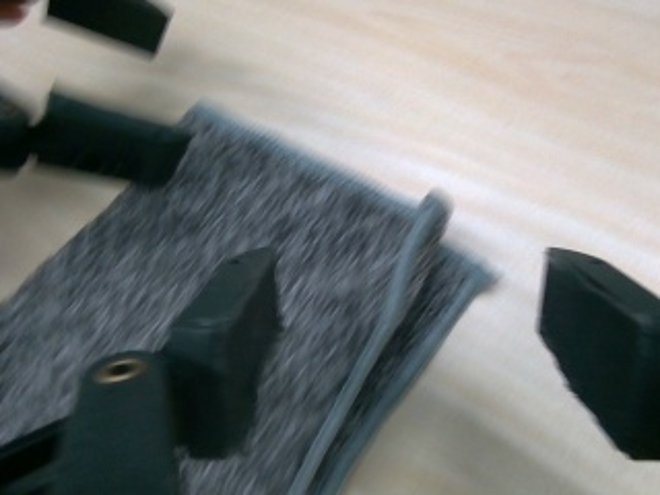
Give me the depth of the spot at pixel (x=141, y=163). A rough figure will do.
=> Roughly 166 mm from the viewpoint.
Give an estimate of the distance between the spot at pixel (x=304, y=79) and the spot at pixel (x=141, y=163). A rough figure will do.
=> Around 84 mm, point to point.
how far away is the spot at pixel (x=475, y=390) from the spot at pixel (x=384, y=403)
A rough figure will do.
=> Just about 28 mm.
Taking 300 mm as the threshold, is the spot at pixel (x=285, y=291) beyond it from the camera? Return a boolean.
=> False
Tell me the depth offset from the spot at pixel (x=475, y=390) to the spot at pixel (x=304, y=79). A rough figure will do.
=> The gap is 74 mm.
